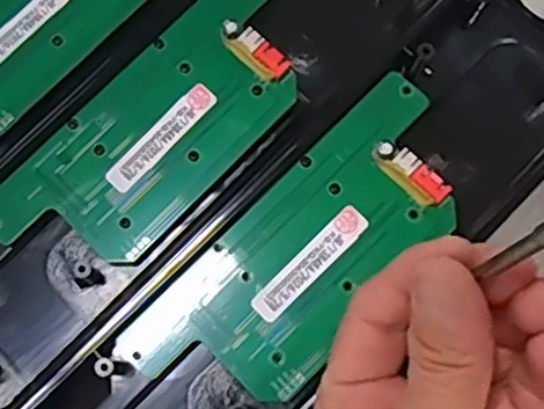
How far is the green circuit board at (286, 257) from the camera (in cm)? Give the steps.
Edges: (148, 377), (428, 97)
Real size ≈ 13.6 cm
Size in the image = √((428 - 148)² + (377 - 97)²) = 396 px
Focal length ≈ 720 px
Depth = focal length · real size / size in the image = 720 · 13.6 / 396 = 24.7 cm
